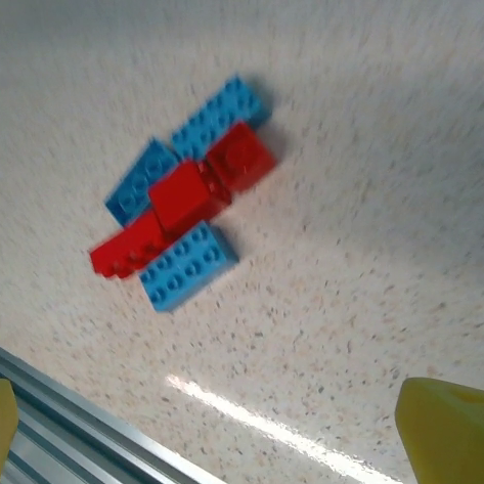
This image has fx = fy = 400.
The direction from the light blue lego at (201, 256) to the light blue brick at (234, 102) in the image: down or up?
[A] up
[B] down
[A]

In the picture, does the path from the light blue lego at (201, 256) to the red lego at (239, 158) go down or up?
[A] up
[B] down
[A]

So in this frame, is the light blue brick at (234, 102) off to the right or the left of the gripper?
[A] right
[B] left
[A]

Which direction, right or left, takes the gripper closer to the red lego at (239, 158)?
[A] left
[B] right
[B]

